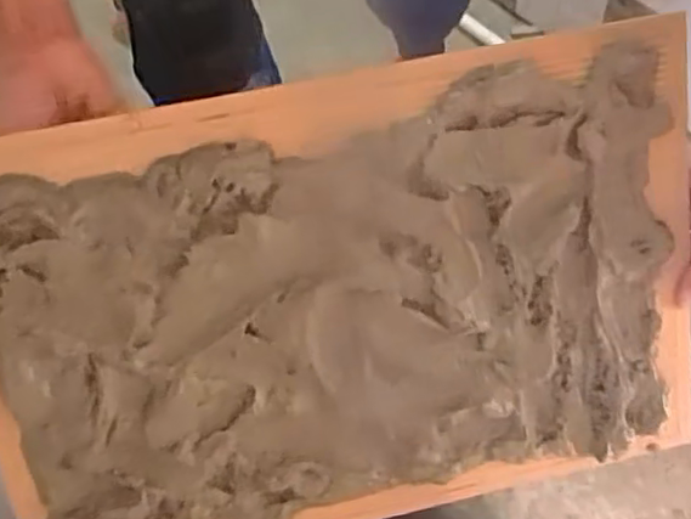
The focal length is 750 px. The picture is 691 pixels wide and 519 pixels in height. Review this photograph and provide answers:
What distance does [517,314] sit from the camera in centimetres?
46.0

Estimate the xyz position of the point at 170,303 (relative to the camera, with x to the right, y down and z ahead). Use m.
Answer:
(-0.098, 0.024, 0.439)

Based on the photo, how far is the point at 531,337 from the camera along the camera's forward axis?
1.535 ft

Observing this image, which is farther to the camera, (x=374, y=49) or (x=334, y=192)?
(x=374, y=49)

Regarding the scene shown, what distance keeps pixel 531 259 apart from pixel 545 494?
47.7 centimetres

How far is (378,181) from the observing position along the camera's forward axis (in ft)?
1.40

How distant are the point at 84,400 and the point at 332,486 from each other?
161 millimetres

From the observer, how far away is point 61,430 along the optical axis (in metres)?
0.46

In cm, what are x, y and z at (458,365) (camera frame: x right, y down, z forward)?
(7.3, 6.7, 47.8)

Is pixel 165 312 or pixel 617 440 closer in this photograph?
pixel 165 312

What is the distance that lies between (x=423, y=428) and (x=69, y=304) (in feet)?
0.74

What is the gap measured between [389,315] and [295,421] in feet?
0.30

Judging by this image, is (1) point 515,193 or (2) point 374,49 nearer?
(1) point 515,193

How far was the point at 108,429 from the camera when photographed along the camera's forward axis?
0.46m

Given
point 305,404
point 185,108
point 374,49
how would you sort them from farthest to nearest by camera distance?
point 374,49
point 305,404
point 185,108

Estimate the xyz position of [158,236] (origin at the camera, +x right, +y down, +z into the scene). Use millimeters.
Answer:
(-101, -13, 423)

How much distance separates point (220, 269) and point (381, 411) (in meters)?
0.14

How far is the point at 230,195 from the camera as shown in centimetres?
41.5

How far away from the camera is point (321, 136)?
1.379 feet

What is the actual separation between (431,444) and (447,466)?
0.02 m

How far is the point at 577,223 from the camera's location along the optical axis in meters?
0.45

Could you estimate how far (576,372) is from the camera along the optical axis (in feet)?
1.61

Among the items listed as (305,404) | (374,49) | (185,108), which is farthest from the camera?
(374,49)
